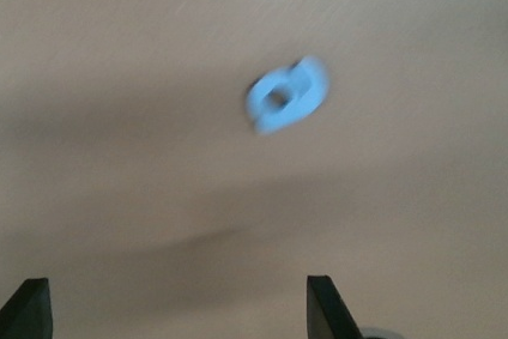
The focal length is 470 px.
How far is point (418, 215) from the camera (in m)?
0.222
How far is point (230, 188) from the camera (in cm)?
22.1
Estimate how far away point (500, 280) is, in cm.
22.7
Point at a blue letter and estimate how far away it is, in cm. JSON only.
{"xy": [286, 95], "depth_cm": 20.8}
